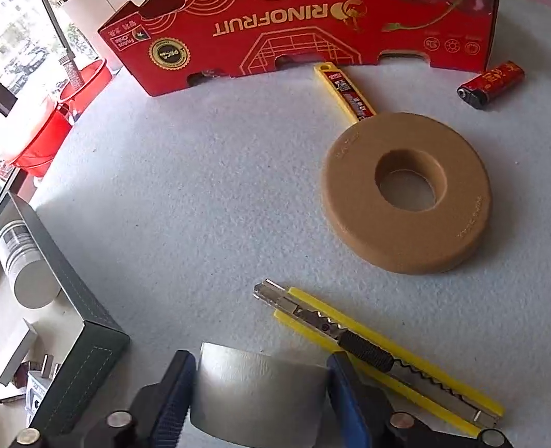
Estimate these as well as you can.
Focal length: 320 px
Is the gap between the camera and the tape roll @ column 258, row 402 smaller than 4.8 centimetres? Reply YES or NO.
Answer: NO
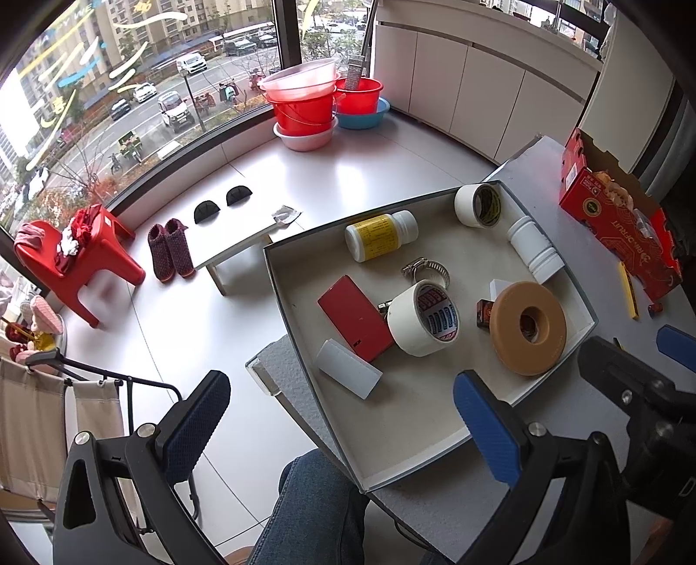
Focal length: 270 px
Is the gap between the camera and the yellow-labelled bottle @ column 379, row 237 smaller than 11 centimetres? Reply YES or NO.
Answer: NO
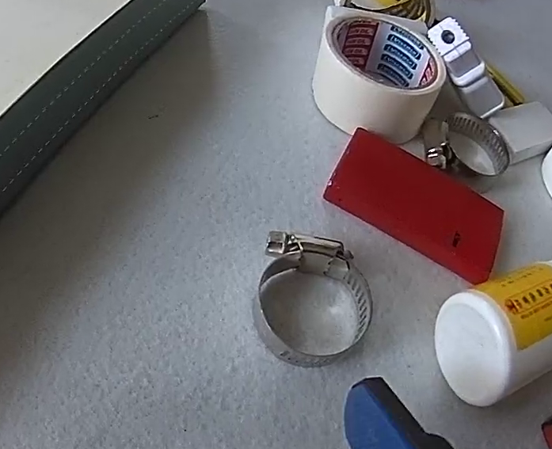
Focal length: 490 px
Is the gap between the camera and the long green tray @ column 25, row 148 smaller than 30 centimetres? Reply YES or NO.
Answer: YES
